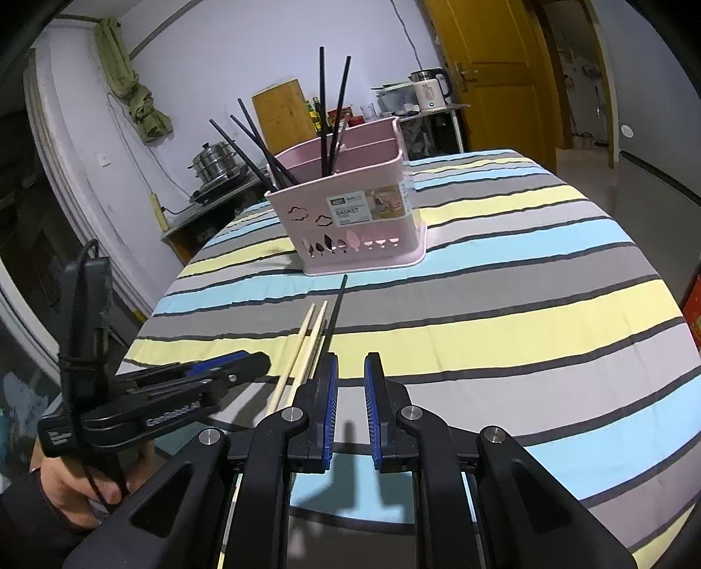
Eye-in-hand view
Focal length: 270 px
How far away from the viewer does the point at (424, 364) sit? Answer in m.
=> 0.185 meters.
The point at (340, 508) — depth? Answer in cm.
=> 12.6 centimeters.
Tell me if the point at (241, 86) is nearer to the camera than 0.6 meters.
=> No.
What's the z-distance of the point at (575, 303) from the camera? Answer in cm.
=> 16.0 centimeters.
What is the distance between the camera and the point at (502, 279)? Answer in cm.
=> 21.0 centimeters.
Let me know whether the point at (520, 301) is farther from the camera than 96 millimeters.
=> Yes.
